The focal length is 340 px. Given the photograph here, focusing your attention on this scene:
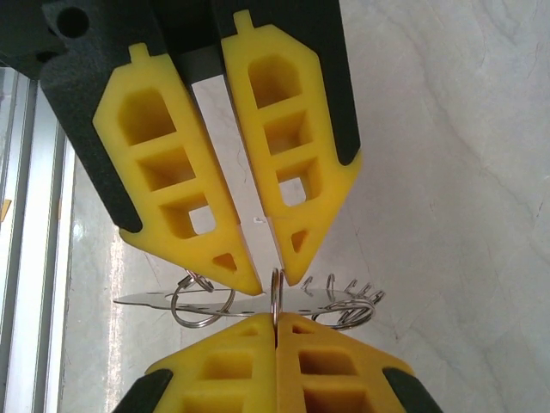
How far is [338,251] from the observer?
12.12 inches

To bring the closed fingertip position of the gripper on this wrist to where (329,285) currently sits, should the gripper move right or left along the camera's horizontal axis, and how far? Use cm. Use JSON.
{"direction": "right", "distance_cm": 5.1}

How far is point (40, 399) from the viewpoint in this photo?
26.0cm

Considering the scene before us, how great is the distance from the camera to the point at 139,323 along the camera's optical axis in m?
0.279

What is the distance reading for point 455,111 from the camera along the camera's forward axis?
1.155ft

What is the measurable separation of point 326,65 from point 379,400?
0.066m

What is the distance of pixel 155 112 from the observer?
0.254ft

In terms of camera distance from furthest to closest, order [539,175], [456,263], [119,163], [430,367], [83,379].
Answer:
[539,175] → [456,263] → [430,367] → [83,379] → [119,163]

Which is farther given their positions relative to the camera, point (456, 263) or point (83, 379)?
point (456, 263)

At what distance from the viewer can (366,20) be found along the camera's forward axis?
14.53 inches

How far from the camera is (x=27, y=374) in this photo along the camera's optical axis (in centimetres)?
26.3

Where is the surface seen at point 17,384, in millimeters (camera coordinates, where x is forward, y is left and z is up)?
(261, 197, -137)

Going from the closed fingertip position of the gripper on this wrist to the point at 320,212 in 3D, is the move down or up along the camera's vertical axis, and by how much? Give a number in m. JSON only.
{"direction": "up", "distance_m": 0.034}

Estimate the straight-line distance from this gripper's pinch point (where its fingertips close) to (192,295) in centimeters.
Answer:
21.1

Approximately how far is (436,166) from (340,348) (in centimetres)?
31.3

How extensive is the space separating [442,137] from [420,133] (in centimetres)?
2.3

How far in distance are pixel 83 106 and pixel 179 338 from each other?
250 mm

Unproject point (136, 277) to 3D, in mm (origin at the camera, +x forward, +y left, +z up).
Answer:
(287, 115, -60)

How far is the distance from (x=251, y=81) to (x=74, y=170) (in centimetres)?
28.7

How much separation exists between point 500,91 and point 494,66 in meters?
0.031

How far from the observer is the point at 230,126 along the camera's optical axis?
0.326 meters

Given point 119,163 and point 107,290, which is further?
point 107,290

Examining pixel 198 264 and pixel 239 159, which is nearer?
pixel 198 264

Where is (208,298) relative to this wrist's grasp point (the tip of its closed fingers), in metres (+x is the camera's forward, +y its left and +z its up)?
(0.196, 0.055, -0.043)

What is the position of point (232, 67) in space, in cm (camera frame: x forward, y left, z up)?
(7.0, 0.8, 2.9)

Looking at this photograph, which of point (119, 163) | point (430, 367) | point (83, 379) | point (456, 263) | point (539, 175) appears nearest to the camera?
point (119, 163)

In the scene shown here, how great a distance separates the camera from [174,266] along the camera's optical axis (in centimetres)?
29.2
